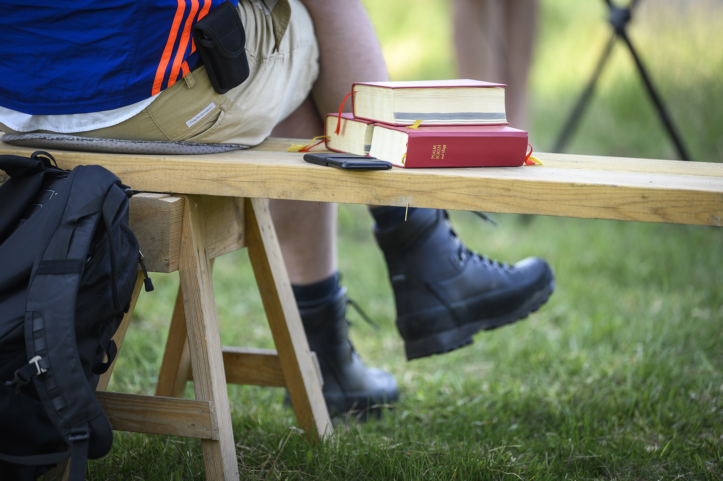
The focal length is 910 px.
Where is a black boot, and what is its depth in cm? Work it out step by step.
Position in the image: (454, 285)
Endpoints: (388, 264), (535, 310)
Span in pixels = √((535 − 388)² + (310 − 264)²) = 154 px
Actual span ≈ 24.5 cm
Distance from the camera = focal length × actual span ÷ span in pixels = 910 × 24.5 ÷ 154 = 144.8 cm
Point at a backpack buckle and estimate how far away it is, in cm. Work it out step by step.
Position in the image: (27, 373)
Endpoints: (9, 385), (44, 360)
Span in pixels = √((44 − 9)² + (385 − 360)²) = 43 px
Actual span ≈ 4.7 cm
Distance from the camera = focal length × actual span ÷ span in pixels = 910 × 4.7 ÷ 43 = 99.5 cm
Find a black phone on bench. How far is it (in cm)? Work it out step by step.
Position in the image: (348, 161)
Endpoints: (304, 157), (391, 166)
Span in pixels = √((391 − 304)² + (166 − 157)²) = 87 px
Actual span ≈ 10.8 cm
Distance from the camera = focal length × actual span ÷ span in pixels = 910 × 10.8 ÷ 87 = 113.0 cm
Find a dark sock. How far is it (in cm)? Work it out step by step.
Position in the image: (389, 215)
Endpoints: (374, 218), (418, 207)
Span in pixels = √((418 − 374)² + (218 − 207)²) = 45 px
Actual span ≈ 7.2 cm
Distance from the camera = focal length × actual span ÷ span in pixels = 910 × 7.2 ÷ 45 = 145.6 cm
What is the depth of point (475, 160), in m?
1.15
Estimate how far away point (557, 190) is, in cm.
105.5
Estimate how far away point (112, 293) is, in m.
1.06
